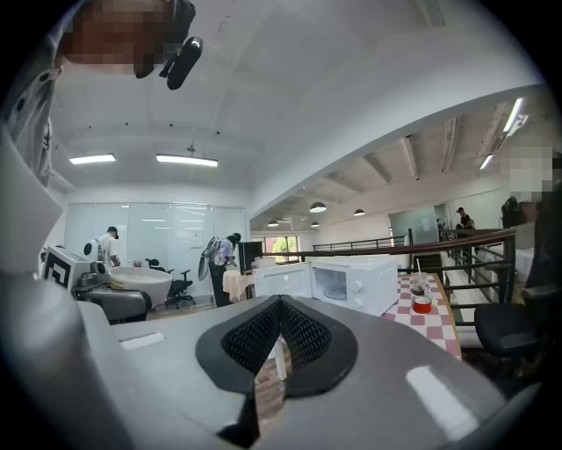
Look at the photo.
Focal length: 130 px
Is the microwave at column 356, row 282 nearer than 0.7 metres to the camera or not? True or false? true
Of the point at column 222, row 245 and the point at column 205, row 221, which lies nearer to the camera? the point at column 222, row 245
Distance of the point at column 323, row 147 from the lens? 1.75 metres
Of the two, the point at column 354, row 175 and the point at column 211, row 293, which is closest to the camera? the point at column 211, row 293
